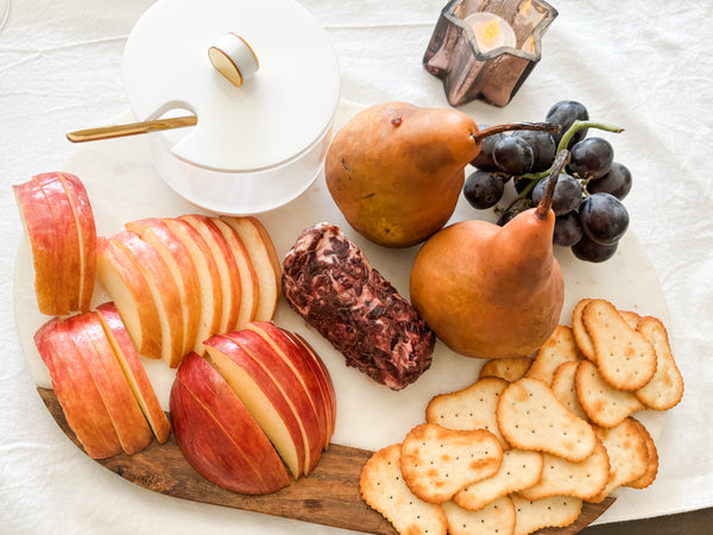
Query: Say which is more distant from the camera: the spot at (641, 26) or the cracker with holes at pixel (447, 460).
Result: spot at (641, 26)
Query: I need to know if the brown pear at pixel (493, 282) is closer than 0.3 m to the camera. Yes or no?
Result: No
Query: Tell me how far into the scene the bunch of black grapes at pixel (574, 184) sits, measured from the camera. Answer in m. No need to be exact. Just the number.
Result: 0.50
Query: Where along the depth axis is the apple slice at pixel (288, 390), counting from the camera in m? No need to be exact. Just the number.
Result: 0.50
